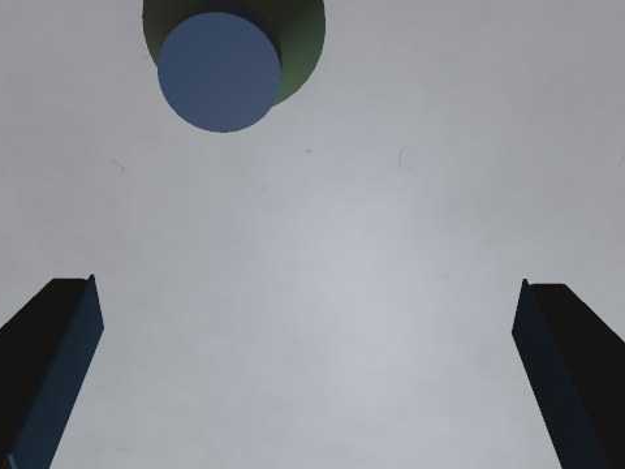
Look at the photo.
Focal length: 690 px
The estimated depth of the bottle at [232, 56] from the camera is 16.4 centimetres.
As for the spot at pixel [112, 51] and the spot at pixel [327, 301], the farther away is the spot at pixel [327, 301].
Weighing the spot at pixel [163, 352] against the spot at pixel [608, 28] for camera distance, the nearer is the spot at pixel [608, 28].
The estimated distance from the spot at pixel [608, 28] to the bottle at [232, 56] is 21.1 centimetres.
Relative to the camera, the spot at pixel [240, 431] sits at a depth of 43.5 centimetres.
